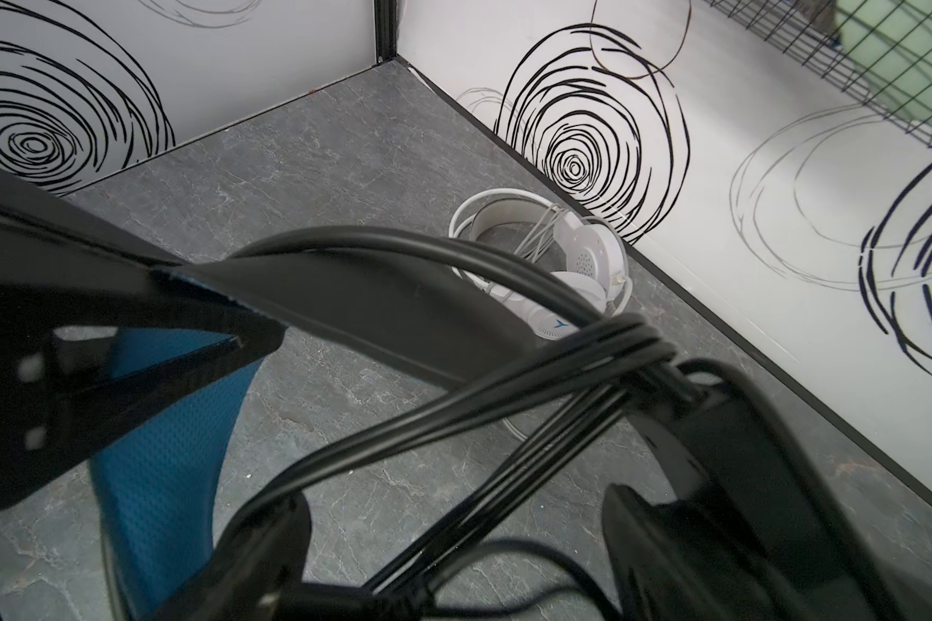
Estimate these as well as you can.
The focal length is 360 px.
> Compute the lateral displacement of the white headphones from the center of the fingertips.
17 cm right.
> After a 25 cm push forward along its pointing axis, is the end effector still shy of the white headphones? Answer yes or no.
Yes.
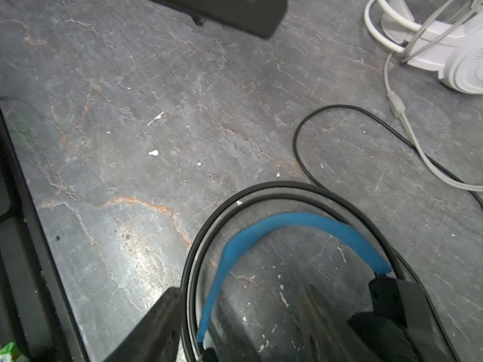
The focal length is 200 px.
> Compute the lateral displacement of the white headphones from the center of the fingertips.
25 cm right.
> After a 23 cm push forward along its pointing axis, is the end effector still shy of the white headphones? Answer yes or no.
No.
